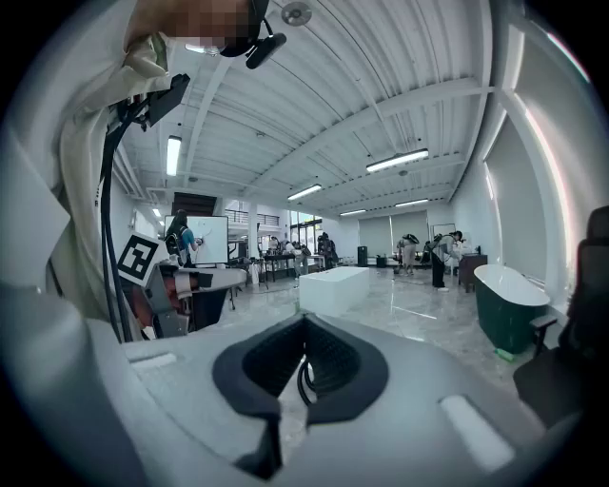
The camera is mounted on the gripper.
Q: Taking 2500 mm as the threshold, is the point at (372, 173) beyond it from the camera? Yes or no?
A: Yes
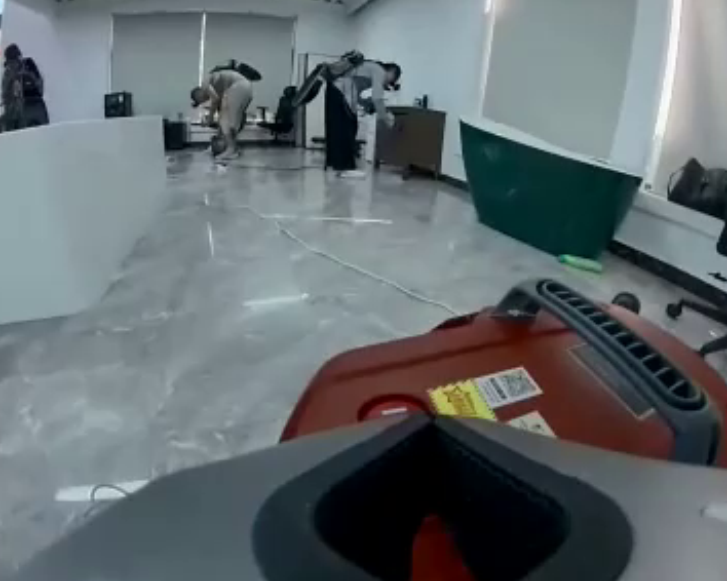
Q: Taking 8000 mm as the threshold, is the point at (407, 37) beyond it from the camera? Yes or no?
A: No
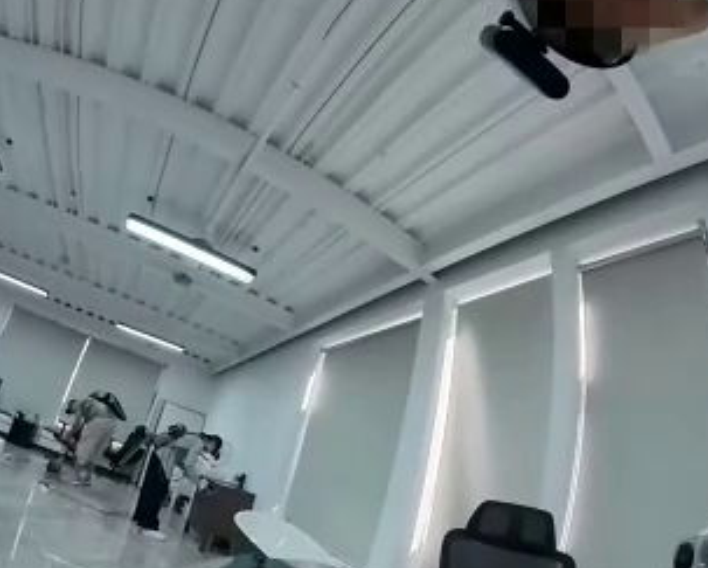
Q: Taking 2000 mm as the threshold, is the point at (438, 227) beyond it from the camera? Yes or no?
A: Yes
